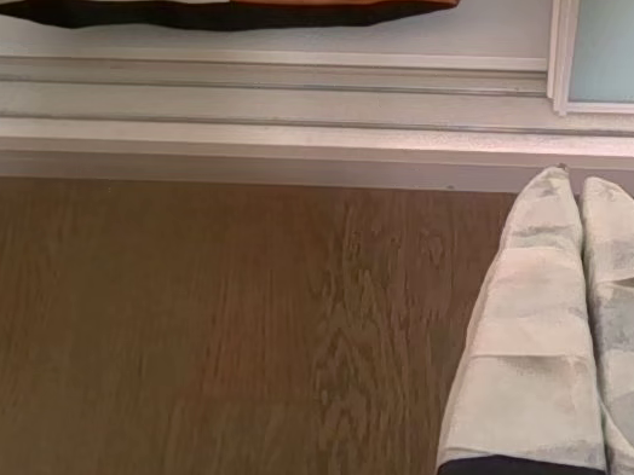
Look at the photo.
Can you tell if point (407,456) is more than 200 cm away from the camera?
No
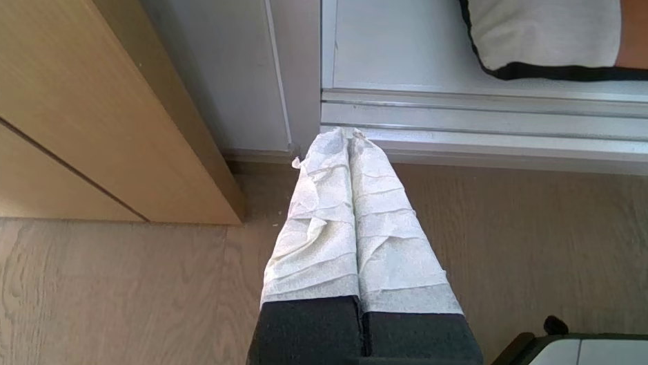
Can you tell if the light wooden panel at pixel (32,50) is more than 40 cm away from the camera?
No
